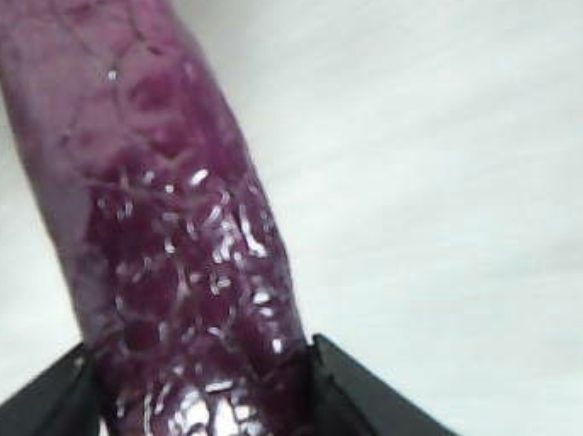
| estimated 3D distance, pixel x=206, y=394 to pixel x=9, y=109 | 2 inches |
| pixel x=418, y=56 vs pixel x=9, y=109 depth delta | 5 inches |
| pixel x=463, y=392 depth (from camera) | 10 inches |
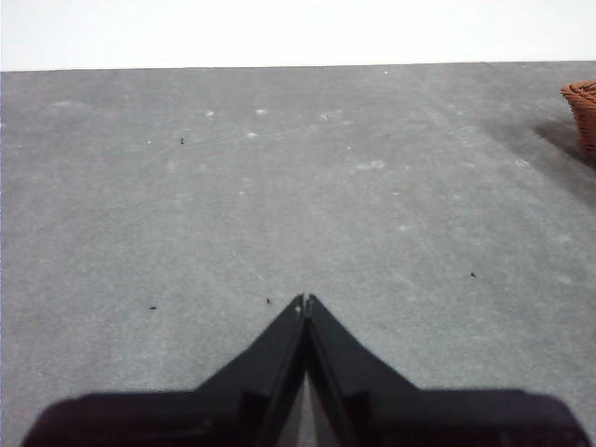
| estimated 3D distance, pixel x=186, y=201 to pixel x=566, y=261 | 12 inches |
| pixel x=464, y=107 vs pixel x=186, y=201 depth delta | 8 inches |
| pixel x=88, y=384 depth (from camera) | 9 inches |
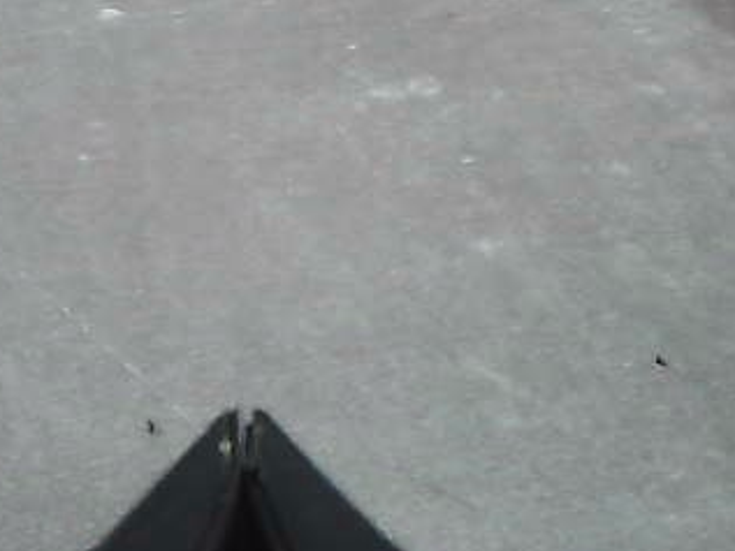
| estimated 3D distance, pixel x=388, y=109 to pixel x=332, y=494 | 13 inches |
| pixel x=388, y=109 vs pixel x=332, y=494 depth delta | 12 inches |
| pixel x=56, y=336 depth (from camera) | 12 inches |
